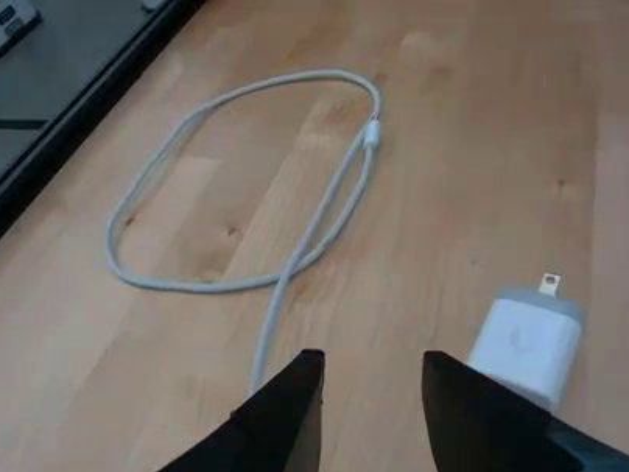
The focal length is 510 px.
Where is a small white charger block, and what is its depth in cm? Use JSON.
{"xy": [528, 343], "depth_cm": 18.9}
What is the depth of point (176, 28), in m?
0.45
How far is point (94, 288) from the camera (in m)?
0.28
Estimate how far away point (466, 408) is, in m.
0.08
